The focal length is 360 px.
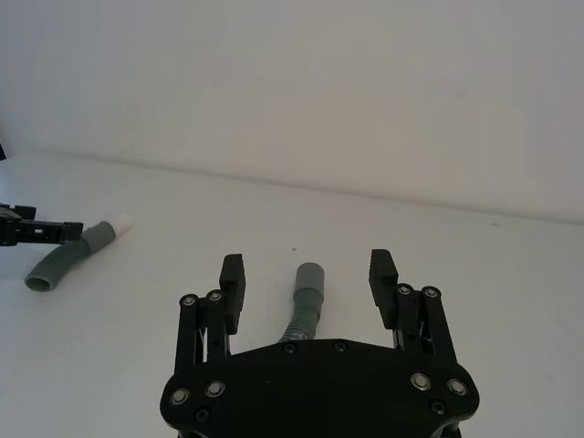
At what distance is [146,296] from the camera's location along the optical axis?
333 mm

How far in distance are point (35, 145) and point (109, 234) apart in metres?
0.369

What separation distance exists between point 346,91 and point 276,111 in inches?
3.68

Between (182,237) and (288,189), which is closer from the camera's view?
(182,237)

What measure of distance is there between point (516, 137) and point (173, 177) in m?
0.449

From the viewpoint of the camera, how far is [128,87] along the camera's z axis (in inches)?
19.95

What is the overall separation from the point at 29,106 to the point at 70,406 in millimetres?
536

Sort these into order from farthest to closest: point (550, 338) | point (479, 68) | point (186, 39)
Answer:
point (186, 39) > point (479, 68) > point (550, 338)

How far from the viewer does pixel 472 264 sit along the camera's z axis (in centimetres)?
36.5

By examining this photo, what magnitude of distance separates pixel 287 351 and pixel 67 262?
0.319 m

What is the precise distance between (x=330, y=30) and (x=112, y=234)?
0.329 metres

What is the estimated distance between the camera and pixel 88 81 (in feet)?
1.714

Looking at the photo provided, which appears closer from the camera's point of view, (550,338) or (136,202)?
(550,338)

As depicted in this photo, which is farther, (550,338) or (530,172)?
(530,172)

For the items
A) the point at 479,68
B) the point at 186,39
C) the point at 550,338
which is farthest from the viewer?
the point at 186,39

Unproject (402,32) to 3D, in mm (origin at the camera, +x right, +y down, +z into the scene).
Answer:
(113, -193, 369)

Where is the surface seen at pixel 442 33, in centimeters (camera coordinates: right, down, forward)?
(14.9, -18.7, 35.8)

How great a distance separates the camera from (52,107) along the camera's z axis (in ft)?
1.859

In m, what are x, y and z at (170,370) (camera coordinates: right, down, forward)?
(-0.093, 0.114, 0.269)

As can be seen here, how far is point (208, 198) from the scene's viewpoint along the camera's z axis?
48.6 centimetres

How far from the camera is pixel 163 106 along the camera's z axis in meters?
0.505

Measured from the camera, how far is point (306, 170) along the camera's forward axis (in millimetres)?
488

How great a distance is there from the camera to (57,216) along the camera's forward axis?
0.451 metres
